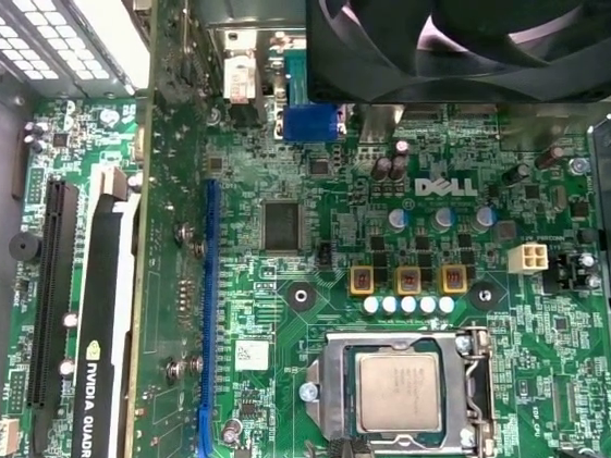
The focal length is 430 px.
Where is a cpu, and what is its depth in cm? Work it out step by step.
Pixel: (399, 393)
Endpoints: (356, 392), (439, 392)
Apparent size = 439 - 356 = 83 px
Actual size: about 3.2 cm
Distance = focal length * actual size / apparent size = 430 * 3.2 / 83 = 16.6 cm
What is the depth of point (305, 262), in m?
0.178
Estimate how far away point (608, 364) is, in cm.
17.1
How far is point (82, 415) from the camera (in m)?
0.101
